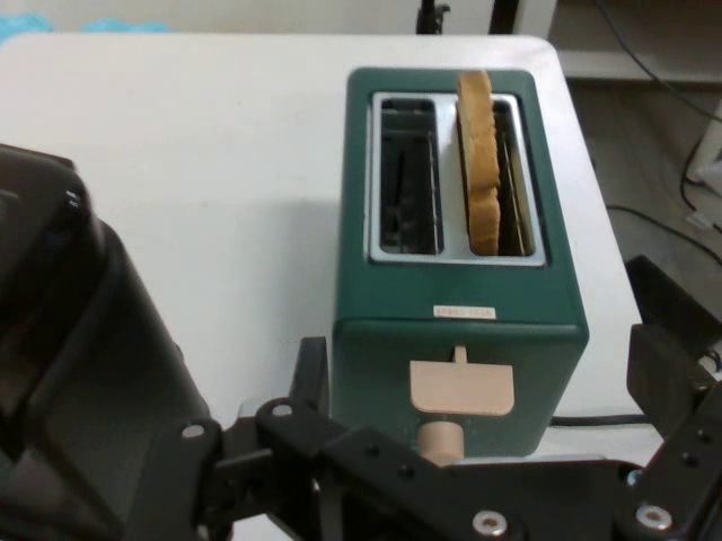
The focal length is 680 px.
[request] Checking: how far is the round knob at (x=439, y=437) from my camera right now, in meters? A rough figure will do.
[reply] 0.39 m.
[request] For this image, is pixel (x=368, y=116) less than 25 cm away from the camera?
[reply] No.
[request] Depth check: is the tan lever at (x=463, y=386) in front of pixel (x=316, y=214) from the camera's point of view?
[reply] Yes.
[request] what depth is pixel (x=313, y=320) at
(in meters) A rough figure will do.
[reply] 0.52 m.
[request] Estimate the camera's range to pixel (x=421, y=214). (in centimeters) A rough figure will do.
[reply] 46 cm.
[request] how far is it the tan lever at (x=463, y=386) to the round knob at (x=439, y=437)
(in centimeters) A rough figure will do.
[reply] 8 cm.
